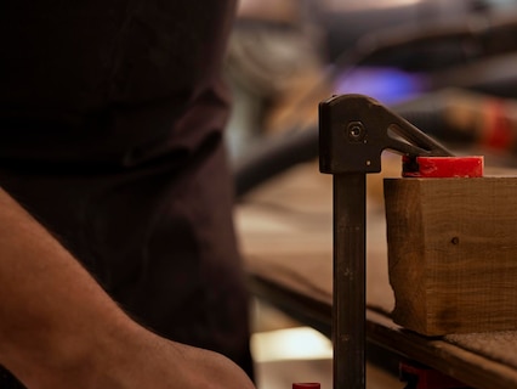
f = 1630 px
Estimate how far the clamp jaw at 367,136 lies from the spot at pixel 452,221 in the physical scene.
7.7 cm.
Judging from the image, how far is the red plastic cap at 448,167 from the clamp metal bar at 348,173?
6.2 cm.
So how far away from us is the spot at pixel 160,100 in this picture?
129.1 cm.
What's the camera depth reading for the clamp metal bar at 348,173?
102.2 cm.
